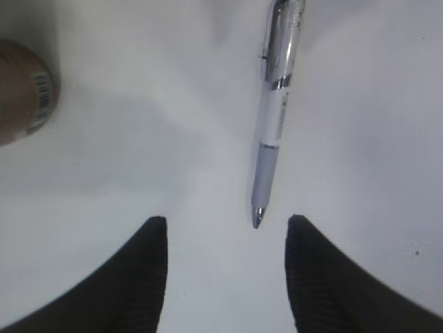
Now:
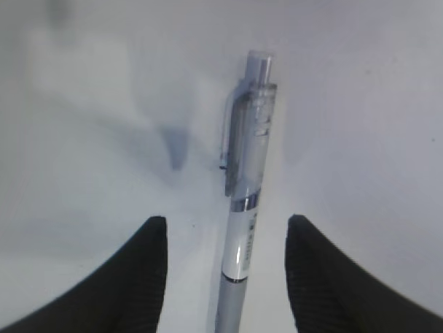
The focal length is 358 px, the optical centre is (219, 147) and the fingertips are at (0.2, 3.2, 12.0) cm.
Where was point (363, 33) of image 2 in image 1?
out of view
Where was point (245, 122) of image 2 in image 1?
[283, 17]
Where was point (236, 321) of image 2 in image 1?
[269, 181]
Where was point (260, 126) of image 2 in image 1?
[294, 19]
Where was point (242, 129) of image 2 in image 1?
[280, 23]
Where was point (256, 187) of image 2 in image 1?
[289, 71]
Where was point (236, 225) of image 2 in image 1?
[272, 101]
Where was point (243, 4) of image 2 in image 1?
out of view
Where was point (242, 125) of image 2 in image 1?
[281, 20]
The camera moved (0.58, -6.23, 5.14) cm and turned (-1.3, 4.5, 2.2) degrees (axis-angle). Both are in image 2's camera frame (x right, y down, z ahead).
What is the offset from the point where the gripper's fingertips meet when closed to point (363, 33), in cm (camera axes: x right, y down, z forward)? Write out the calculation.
Match in image 1: out of view, so can't triangulate
Depth ≈ 13.2 cm
Right of the camera = (x − centre x) × depth / focal length = (363 − 219) × 13.2 / 358 = 5.3 cm
Down from the camera = (y − centre y) × depth / focal length = (33 − 147) × 13.2 / 358 = -4.2 cm
From the fingertips = (right, down, depth) − fingertips = (5.3, -4.2, 13.2) − (0.2, 3.2, 12.0) = (5.1, -7.4, 1.2) cm
Would the fingertips close on that exact spot? no
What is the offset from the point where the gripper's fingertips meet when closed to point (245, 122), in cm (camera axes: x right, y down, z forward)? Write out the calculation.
Match in image 1: (283, 17)
Lens distortion: small
Corrected for the turn = (283, 17) rotated by (1.3, -4.5, -2.2) degrees = (250, 7)
Parallax in y = 7 − 122 = -115 px
Pixels from centre = 7 − 147 = -140 px
Depth = (focal length × move down − pixels from centre × move ahead) / parallax = (358 × (-6.23) − (-140) × 5.14) / (-115) = (-2230.34 − (-719.6)) / (-115) = -1510.74 / (-115) = 13.1 cm
Right of the camera = (x − centre x) × depth / focal length = (245 − 219) × 13.1 / 358 = 1.0 cm
Down from the camera = (y − centre y) × depth / focal length = (122 − 147) × 13.1 / 358 = -0.9 cm
From the fingertips = (right, down, depth) − fingertips = (1.0, -0.9, 13.1) − (0.2, 3.2, 12.0) = (0.8, -4.1, 1.1) cm
Would the fingertips close on that exact spot? no
